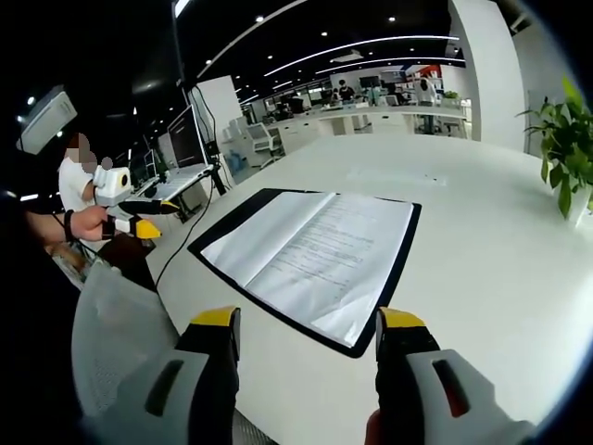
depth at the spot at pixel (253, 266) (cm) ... 32.3
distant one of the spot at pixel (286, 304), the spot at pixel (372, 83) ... spot at pixel (372, 83)
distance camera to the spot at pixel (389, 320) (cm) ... 8.2
